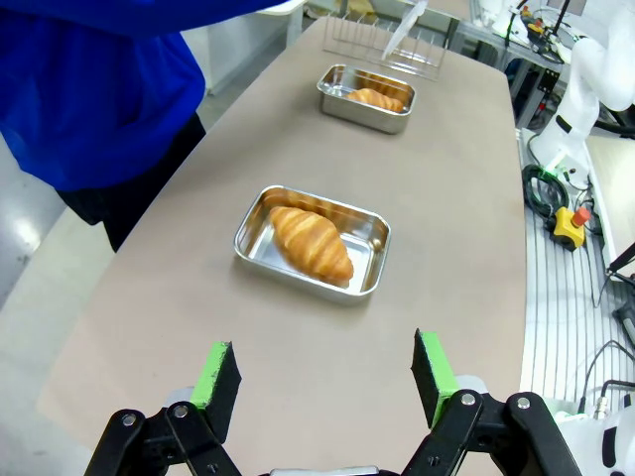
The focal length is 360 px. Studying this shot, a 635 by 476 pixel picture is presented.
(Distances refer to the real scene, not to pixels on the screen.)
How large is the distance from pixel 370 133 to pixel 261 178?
0.775 feet

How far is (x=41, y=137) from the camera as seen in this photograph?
362 mm

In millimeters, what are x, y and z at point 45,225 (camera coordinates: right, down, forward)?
(-1426, -93, 1501)

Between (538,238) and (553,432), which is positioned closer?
(553,432)

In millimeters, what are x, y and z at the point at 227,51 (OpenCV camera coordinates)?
(-588, -1254, 2070)

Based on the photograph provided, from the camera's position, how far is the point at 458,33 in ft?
4.956

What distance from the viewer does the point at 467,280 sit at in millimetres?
503

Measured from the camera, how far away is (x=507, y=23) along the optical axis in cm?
139.8

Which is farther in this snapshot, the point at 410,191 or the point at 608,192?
the point at 608,192

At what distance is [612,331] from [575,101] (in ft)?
1.882

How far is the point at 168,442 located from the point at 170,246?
1.426ft

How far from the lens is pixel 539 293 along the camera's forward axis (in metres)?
0.666

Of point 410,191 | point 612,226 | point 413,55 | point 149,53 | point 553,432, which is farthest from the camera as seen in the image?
point 413,55

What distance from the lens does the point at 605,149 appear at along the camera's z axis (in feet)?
2.648

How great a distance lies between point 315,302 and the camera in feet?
1.514

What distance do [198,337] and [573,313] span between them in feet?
2.459

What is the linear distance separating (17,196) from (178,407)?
7.530 ft

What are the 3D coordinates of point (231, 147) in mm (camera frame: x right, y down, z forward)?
(-151, -169, 605)

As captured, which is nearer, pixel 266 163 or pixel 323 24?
pixel 266 163

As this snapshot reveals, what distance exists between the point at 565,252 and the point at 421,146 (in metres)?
0.461

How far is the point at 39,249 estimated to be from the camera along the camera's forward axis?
142.5 cm

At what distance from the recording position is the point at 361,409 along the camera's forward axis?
390 millimetres

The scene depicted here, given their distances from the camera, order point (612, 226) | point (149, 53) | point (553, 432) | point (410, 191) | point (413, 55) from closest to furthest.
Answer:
point (553, 432)
point (149, 53)
point (410, 191)
point (612, 226)
point (413, 55)
